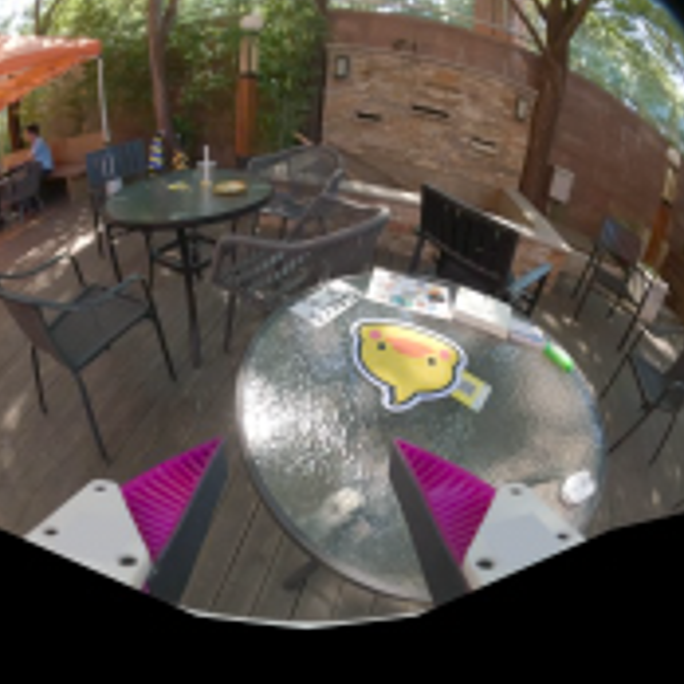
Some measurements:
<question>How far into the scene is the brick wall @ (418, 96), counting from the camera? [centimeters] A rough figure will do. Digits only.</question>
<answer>325</answer>
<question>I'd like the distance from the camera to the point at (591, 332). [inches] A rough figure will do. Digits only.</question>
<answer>89</answer>
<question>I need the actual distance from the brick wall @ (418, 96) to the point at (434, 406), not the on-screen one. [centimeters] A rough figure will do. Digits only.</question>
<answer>409</answer>
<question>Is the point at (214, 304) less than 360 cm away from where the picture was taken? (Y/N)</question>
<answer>Y</answer>
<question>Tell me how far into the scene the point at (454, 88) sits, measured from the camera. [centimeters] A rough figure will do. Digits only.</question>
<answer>308</answer>
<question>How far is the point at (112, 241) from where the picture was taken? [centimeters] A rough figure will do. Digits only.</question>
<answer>164</answer>
